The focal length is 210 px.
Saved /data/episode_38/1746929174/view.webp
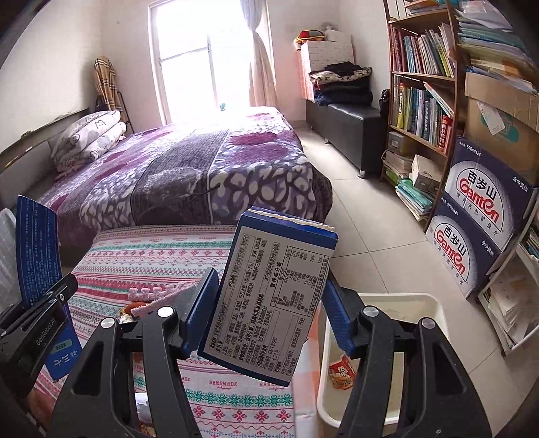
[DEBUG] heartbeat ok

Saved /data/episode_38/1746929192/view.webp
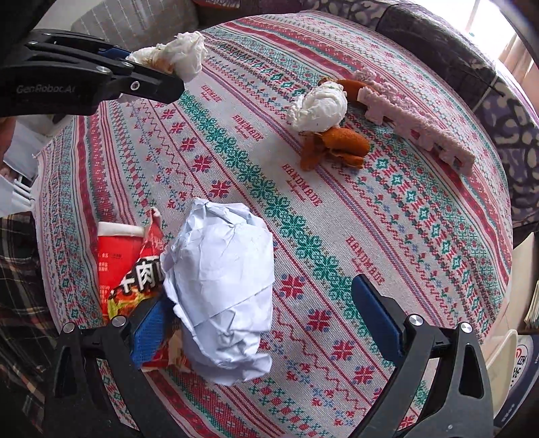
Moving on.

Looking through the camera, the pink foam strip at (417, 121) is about 14.5 cm away.
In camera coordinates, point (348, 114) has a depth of 17.5 cm.
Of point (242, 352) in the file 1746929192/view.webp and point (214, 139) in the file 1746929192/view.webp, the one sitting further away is point (214, 139) in the file 1746929192/view.webp.
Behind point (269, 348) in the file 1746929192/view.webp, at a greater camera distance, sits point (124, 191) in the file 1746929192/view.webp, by 4.2 cm.
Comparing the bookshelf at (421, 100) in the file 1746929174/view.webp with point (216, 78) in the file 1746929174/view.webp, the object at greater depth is point (216, 78) in the file 1746929174/view.webp.
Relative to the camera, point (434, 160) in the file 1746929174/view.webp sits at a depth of 75.7 cm.
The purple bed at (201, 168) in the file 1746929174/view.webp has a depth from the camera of 57.7 cm.
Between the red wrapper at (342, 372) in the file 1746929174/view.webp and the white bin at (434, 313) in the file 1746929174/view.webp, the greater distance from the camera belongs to the red wrapper.
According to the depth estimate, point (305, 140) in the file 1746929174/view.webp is 186.0 cm from the camera.
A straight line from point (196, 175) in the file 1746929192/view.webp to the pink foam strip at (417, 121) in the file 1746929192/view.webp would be 21.3 cm long.
